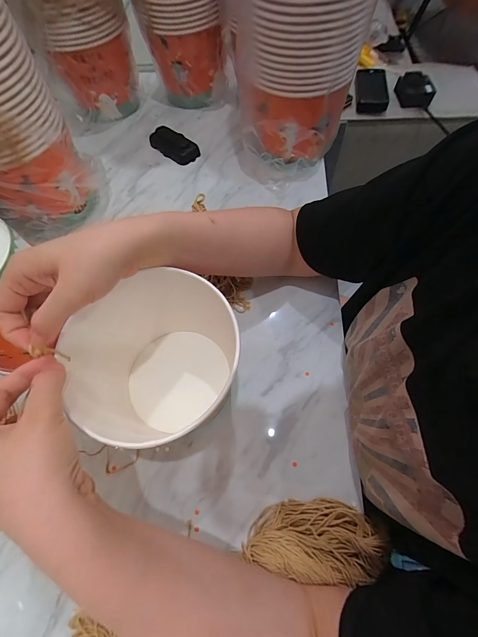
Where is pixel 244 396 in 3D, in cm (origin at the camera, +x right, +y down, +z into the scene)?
(0.6, 9.8, 36.6)

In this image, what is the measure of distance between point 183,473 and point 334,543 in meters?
0.17

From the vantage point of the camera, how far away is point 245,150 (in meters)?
0.50

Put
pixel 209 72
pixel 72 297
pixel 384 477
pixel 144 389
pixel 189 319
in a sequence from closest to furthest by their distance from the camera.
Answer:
pixel 72 297, pixel 384 477, pixel 144 389, pixel 189 319, pixel 209 72

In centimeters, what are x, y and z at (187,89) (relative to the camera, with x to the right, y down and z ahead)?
(-10.5, -46.8, 59.7)

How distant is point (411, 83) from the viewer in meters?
0.70

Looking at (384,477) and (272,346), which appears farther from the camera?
(272,346)

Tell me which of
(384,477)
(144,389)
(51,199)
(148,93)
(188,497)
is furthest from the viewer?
(148,93)

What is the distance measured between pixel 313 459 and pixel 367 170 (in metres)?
0.76

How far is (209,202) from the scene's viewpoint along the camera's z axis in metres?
0.52

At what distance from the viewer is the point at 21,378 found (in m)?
0.23

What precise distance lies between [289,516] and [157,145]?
0.65 metres

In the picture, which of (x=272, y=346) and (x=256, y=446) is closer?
(x=256, y=446)

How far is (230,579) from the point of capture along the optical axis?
0.22m

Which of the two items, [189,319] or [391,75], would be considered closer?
[189,319]

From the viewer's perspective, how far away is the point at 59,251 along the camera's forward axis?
0.22 metres

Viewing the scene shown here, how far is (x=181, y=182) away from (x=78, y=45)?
0.918 feet

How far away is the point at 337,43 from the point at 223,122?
29.4 cm

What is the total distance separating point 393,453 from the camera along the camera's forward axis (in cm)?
27.2

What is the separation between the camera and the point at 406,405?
0.856ft

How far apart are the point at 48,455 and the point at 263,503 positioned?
0.23 m

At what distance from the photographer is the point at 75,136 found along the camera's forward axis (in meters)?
0.63

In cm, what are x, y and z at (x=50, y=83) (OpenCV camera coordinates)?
(-35.6, -44.2, 54.9)
